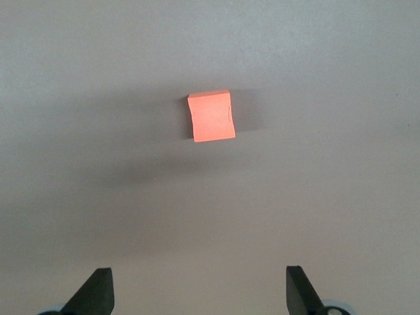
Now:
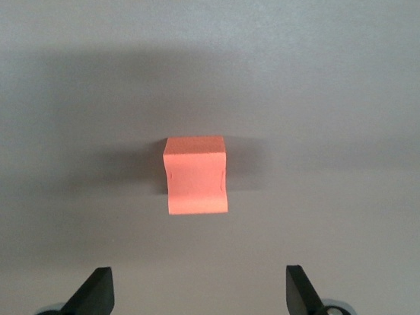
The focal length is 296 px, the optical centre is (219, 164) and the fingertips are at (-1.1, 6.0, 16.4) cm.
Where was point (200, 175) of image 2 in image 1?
[213, 110]
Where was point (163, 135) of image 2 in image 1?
[186, 93]
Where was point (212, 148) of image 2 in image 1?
[220, 92]
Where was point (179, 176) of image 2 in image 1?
[199, 112]
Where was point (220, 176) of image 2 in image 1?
[227, 111]
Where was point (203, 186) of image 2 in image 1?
[216, 119]
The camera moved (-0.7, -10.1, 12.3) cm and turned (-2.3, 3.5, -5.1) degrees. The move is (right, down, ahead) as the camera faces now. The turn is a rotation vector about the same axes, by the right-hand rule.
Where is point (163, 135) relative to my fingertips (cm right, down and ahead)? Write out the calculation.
Same point in image 1: (186, 93)
Lens distortion: small
With the camera's turn undone = (186, 93) rotated by (2.3, -3.5, 5.1) degrees = (174, 76)
Shift in y = 76 - 135 = -59 px
Pixels from centre = 76 - 164 = -88 px
Depth = (focal length × move down - pixels from centre × move ahead) / shift = (296 × (-10.1) - (-88) × 12.3) / (-59) = (-2989.6 - (-1082.4)) / (-59) = -1907.2 / (-59) = 32.3 cm
Right of the camera = (x - centre x) × depth / focal length = (163 - 219) × 32.3 / 296 = -6.1 cm
Down from the camera = (y - centre y) × depth / focal length = (135 - 164) × 32.3 / 296 = -3.2 cm
Offset = (right, down, depth) - fingertips = (-6.1, -3.2, 32.3) - (-1.1, 6.0, 16.4) = (-5.0, -9.2, 15.9) cm
If I closed now, would that point be between the fingertips? no
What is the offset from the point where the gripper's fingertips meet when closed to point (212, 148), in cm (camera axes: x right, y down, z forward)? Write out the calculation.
Same point in image 1: (220, 92)
Lens distortion: small
With the camera's turn undone = (220, 92) rotated by (2.3, -3.5, 5.1) degrees = (209, 79)
Shift in y = 79 - 148 = -69 px
Pixels from centre = 79 - 164 = -85 px
Depth = (focal length × move down - pixels from centre × move ahead) / shift = (296 × (-10.1) - (-85) × 12.3) / (-69) = (-2989.6 - (-1045.5)) / (-69) = -1944.1 / (-69) = 28.2 cm
Right of the camera = (x - centre x) × depth / focal length = (212 - 219) × 28.2 / 296 = -0.7 cm
Down from the camera = (y - centre y) × depth / focal length = (148 - 164) × 28.2 / 296 = -1.5 cm
Offset = (right, down, depth) - fingertips = (-0.7, -1.5, 28.2) - (-1.1, 6.0, 16.4) = (0.4, -7.5, 11.8) cm
If I closed now, would that point be between the fingertips? no
